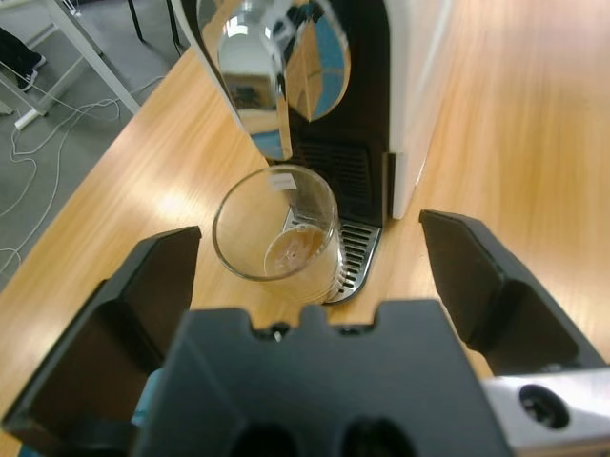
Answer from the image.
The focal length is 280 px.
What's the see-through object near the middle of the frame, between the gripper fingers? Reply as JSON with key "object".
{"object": "clear glass"}
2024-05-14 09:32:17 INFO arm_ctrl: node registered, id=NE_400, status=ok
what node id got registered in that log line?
The registered node id is NE_400.
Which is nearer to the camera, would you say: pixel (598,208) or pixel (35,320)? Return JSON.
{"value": "pixel (598,208)"}
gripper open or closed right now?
Open, fingers wide apart
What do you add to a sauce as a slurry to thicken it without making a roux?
Cornstarch mixed with cold water
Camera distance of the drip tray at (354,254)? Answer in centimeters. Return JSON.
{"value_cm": 22.4}
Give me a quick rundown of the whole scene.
A gripper is reaching over a light wooden table toward what looks like a coffee machine with a shiny chrome front and a metal drip grate. A clear glass with a little brownish liquid or foam in it stands at the machine. At the upper left, past the table edge, there's a grey floor with white cables, table legs and part of someone's shoe.
